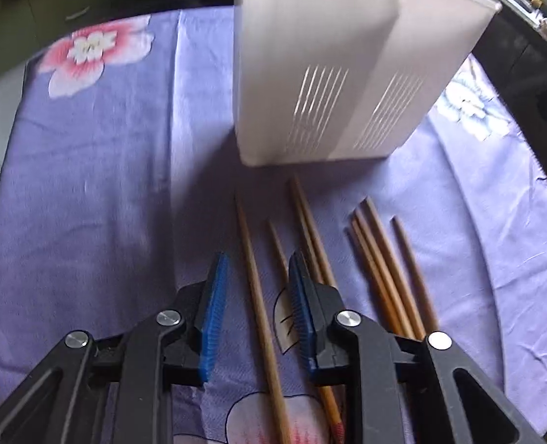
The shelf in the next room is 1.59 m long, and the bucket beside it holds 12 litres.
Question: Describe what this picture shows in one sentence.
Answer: A black gripper is held over several thin wooden sticks lying on a purple flowered cloth, near a white container with slots.

Question: distance from camera to the purple flowered tablecloth at (88, 181), in centimetres?
Answer: Roughly 19.8 centimetres from the viewpoint.

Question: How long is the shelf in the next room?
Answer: 1.59 m

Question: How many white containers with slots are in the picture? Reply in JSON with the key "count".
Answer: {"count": 1}

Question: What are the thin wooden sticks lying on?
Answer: A purple flowered cloth

